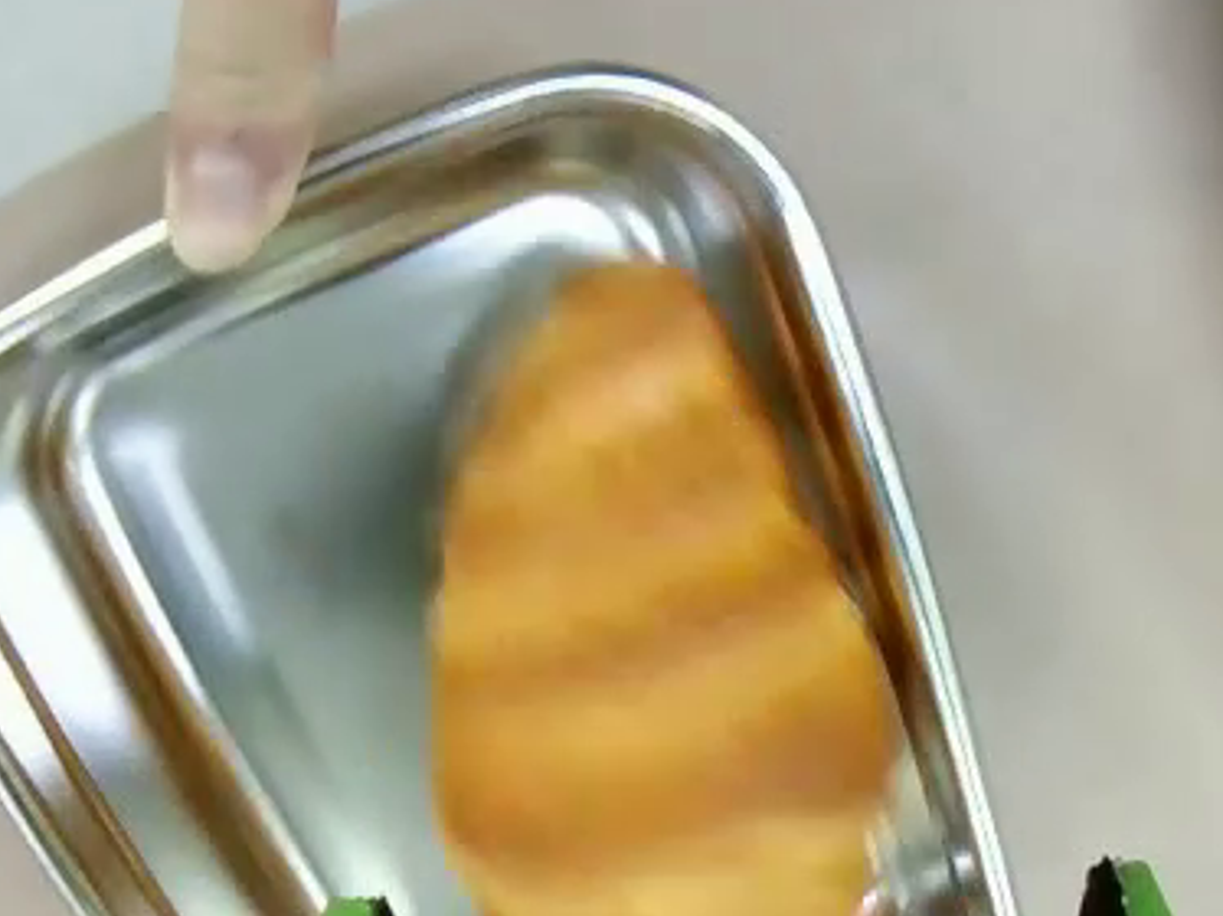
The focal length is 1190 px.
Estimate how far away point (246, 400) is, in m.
0.18
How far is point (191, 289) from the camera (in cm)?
17.1
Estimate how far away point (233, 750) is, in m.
0.20
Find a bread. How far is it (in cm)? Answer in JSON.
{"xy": [645, 695], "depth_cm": 15.4}
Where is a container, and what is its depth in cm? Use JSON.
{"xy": [34, 538], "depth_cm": 17.3}
